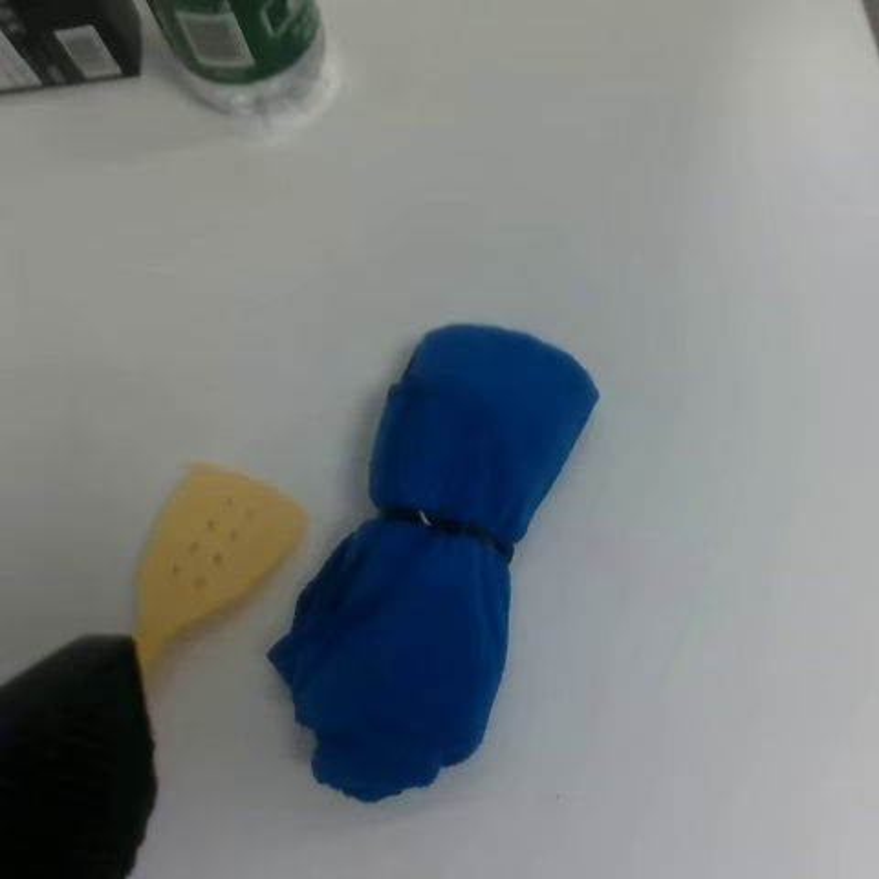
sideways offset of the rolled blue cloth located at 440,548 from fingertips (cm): 5 to the left
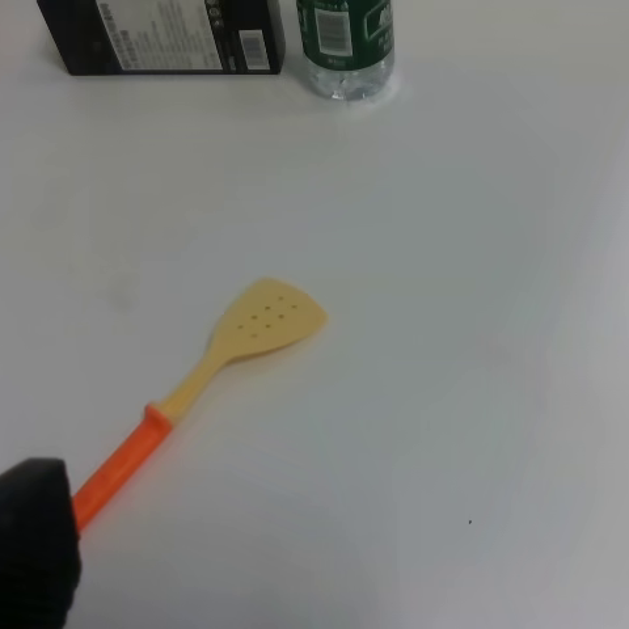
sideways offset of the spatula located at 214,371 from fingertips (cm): 10 to the left
